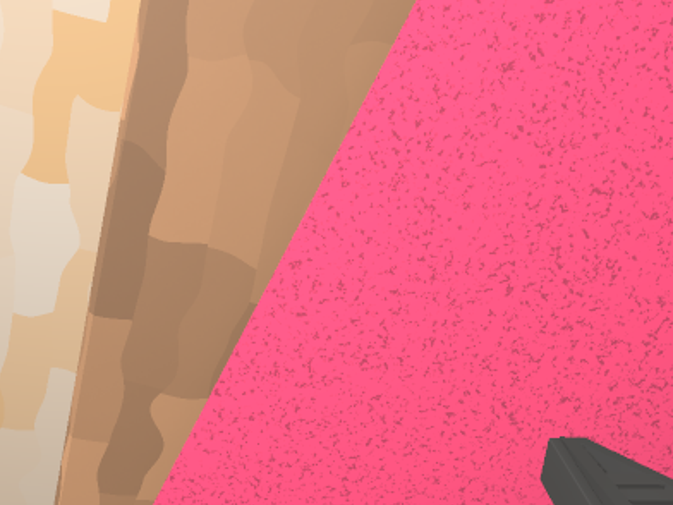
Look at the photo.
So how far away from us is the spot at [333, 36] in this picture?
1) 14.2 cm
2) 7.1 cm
1
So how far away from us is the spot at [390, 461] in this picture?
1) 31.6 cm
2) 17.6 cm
2
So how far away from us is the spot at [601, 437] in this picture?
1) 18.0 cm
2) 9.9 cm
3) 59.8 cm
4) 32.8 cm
1
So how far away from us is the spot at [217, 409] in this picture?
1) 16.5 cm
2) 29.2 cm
1
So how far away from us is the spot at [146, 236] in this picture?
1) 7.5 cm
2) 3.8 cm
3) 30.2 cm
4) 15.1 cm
4
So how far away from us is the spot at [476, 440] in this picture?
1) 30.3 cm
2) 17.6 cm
2
